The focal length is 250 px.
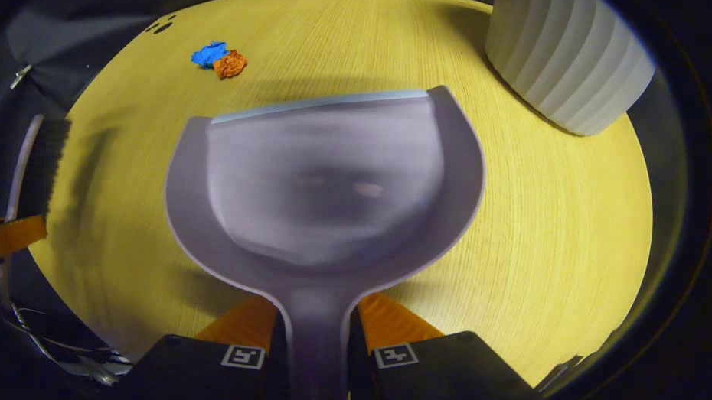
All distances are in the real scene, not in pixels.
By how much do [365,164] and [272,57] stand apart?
174mm

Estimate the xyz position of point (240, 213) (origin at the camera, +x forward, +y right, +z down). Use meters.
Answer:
(0.152, -0.077, 0.012)

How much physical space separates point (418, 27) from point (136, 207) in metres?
0.380

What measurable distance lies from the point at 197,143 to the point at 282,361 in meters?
0.175

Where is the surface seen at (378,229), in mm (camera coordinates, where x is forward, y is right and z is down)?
(151, 14, 21)

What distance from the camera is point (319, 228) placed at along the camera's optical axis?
151mm

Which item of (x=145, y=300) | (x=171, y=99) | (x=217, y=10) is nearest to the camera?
(x=145, y=300)

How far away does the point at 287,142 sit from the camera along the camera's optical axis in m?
0.165

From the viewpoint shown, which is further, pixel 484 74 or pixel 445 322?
pixel 484 74

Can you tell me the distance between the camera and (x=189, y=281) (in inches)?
5.43

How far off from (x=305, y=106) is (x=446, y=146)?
108 millimetres

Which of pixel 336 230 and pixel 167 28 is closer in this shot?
pixel 336 230

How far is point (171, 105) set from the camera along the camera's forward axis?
189mm

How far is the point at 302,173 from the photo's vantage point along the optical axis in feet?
0.526

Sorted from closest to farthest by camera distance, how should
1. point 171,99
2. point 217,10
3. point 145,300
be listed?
point 145,300
point 171,99
point 217,10

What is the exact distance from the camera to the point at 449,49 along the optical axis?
207 mm

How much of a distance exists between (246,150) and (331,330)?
0.480 ft

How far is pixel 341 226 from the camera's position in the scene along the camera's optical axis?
0.152 metres

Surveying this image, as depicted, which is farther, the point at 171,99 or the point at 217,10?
the point at 217,10

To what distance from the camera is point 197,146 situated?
154 mm

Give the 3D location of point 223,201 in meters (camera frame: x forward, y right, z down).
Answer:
(0.154, -0.092, 0.003)

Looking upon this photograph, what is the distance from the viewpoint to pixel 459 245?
145 mm

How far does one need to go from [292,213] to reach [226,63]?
0.608 ft
